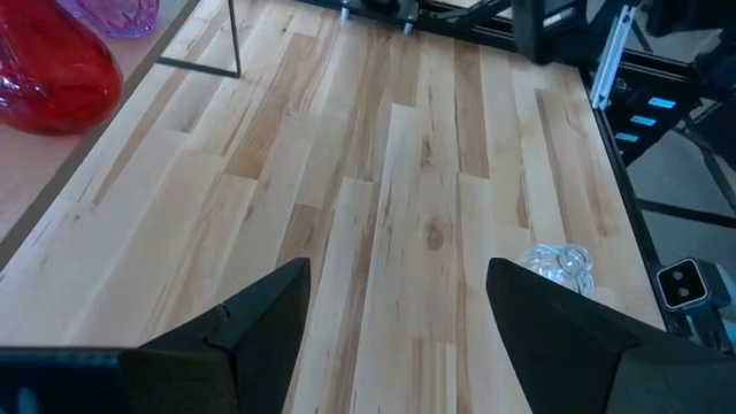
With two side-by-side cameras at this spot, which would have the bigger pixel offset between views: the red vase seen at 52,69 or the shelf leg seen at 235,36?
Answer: the red vase
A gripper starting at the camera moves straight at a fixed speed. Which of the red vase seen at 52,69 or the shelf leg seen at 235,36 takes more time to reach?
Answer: the shelf leg
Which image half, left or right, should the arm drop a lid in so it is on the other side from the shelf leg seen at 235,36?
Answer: right
